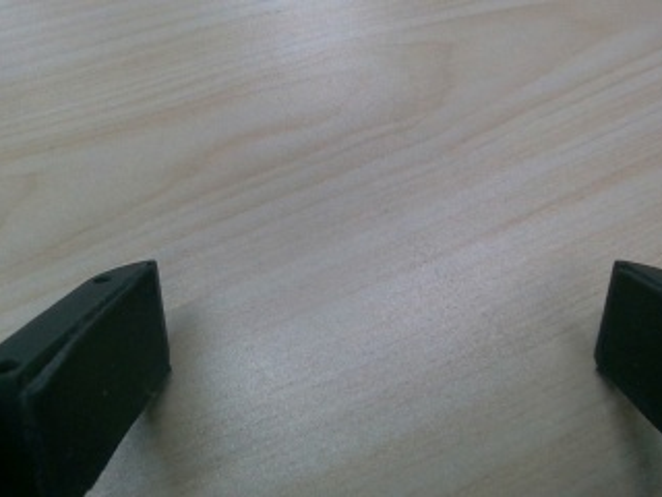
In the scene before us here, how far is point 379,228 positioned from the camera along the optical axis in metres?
0.12

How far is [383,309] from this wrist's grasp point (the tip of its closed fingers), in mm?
9

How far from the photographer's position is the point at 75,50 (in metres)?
0.15

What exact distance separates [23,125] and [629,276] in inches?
6.24

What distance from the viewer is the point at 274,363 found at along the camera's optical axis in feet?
0.34

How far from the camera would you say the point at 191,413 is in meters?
0.10

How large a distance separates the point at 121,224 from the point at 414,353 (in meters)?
0.08

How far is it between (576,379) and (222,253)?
0.09m

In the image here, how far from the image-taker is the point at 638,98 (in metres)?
0.14

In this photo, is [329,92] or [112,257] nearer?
[112,257]

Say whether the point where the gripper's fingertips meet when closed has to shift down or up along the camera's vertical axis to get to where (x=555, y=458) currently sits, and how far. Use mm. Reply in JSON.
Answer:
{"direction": "down", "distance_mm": 37}

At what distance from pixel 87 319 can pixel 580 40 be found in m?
0.17

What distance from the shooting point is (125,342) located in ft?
0.24

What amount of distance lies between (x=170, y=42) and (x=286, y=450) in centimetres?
13.0

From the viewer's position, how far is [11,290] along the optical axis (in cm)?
11.0

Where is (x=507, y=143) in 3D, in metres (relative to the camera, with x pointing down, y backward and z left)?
(-0.030, -0.130, -0.052)

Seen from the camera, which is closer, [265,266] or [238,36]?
[265,266]

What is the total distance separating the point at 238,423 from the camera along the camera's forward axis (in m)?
0.10

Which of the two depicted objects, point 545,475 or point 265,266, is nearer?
point 545,475

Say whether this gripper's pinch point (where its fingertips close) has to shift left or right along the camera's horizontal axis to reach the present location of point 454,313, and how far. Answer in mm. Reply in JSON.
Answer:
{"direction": "right", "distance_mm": 19}

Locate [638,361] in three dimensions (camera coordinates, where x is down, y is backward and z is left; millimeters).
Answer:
(19, -75, -52)

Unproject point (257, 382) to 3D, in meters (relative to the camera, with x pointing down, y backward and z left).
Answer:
(0.030, -0.101, 0.017)

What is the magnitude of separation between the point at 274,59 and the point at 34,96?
0.07 m

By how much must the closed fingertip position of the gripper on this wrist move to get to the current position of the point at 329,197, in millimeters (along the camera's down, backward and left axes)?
(-21, -9, 11)

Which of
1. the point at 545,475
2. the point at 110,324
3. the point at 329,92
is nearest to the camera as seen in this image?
the point at 110,324

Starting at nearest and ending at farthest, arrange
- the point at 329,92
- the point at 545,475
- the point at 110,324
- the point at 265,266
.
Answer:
the point at 110,324, the point at 545,475, the point at 265,266, the point at 329,92

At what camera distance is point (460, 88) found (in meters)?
0.14
